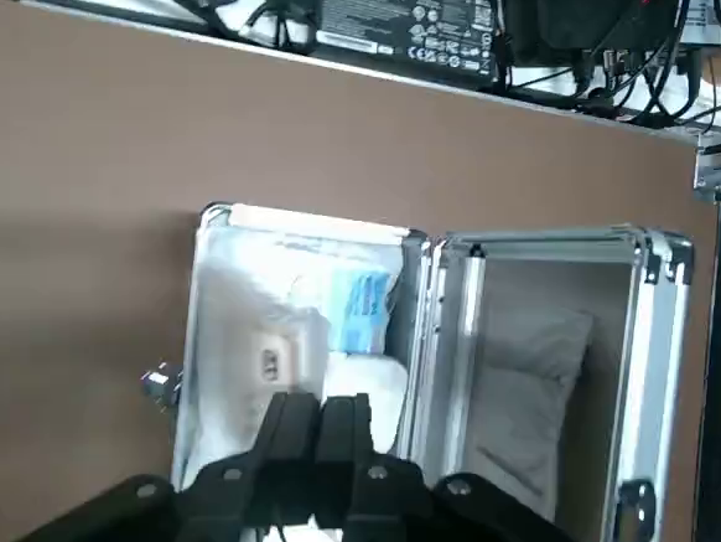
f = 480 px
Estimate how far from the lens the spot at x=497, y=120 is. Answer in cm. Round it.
50 cm
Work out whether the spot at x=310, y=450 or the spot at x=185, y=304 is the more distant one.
the spot at x=185, y=304
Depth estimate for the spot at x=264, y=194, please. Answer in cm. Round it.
42 cm
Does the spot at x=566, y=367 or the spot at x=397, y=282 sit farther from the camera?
the spot at x=397, y=282
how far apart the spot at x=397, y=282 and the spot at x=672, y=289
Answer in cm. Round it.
19 cm
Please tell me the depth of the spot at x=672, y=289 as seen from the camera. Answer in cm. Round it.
21 cm
